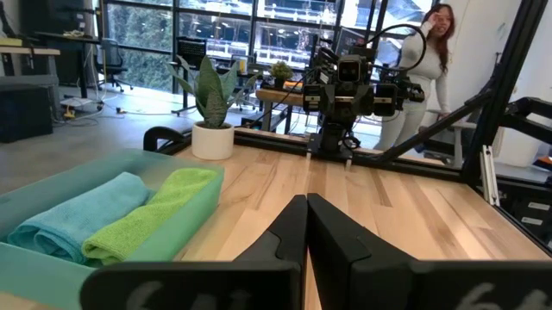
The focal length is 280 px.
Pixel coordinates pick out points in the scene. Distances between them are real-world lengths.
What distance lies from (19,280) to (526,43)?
3.075 feet

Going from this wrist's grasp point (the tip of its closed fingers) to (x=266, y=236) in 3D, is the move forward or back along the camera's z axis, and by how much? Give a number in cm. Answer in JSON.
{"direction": "back", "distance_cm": 3.9}

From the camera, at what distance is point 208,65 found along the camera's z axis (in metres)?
0.56

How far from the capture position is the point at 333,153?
767 mm

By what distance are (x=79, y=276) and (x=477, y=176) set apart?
2.681 ft

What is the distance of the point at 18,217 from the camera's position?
12.21 inches

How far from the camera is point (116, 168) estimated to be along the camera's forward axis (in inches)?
17.38

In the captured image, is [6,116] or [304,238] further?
[6,116]

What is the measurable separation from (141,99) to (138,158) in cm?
473.2

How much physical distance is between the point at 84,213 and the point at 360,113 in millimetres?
484

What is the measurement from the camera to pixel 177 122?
3.77 meters

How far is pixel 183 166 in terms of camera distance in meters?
0.47

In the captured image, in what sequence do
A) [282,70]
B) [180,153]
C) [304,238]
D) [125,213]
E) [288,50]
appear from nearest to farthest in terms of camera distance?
[304,238], [125,213], [180,153], [282,70], [288,50]

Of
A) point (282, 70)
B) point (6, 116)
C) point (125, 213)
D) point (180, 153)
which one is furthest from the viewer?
point (6, 116)

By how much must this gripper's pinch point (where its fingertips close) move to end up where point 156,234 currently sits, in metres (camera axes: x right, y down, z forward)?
(-0.141, 0.064, 0.190)

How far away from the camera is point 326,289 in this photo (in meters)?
0.08

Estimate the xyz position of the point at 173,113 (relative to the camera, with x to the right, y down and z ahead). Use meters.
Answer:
(-1.541, -0.657, 4.106)

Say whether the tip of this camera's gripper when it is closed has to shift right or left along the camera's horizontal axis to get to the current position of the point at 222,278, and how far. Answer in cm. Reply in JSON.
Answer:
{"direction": "left", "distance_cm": 1.7}

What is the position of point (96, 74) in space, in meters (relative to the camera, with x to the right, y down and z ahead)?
(-2.698, -1.235, 4.095)

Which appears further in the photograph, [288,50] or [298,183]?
[288,50]

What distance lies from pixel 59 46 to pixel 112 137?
164.1 cm

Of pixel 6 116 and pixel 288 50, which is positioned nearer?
pixel 6 116

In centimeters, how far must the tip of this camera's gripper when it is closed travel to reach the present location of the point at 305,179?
51.9

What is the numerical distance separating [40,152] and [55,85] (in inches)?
48.24

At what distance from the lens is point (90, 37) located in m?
3.71

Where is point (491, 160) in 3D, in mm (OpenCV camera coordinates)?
(510, 7, 662)

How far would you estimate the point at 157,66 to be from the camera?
4338 millimetres
